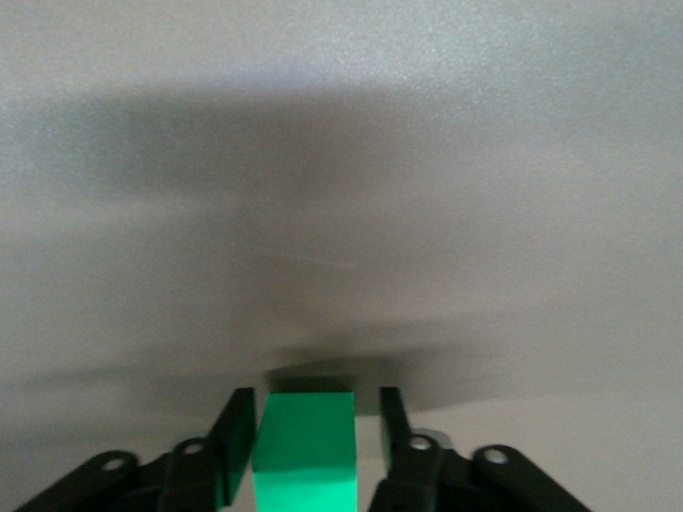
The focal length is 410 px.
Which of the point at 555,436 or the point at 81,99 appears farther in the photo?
the point at 555,436

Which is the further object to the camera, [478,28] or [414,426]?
[414,426]

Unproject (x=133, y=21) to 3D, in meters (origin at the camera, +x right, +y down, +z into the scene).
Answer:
(-0.061, -0.069, 0.120)

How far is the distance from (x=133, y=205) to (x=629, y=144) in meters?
0.165

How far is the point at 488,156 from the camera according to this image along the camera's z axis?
0.134m

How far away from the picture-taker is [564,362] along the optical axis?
0.162m

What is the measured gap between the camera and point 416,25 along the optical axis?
120mm

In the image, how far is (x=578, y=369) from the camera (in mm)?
163

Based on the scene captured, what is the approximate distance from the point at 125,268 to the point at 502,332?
14.1 centimetres

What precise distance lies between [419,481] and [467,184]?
0.297 ft

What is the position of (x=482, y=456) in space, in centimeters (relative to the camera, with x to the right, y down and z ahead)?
(3.6, 5.2, 10.7)

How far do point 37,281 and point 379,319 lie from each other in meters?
0.125

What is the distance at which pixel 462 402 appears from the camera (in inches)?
6.62

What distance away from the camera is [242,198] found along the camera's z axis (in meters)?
0.138

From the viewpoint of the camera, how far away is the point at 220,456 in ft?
0.393

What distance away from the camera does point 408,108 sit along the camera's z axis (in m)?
0.129
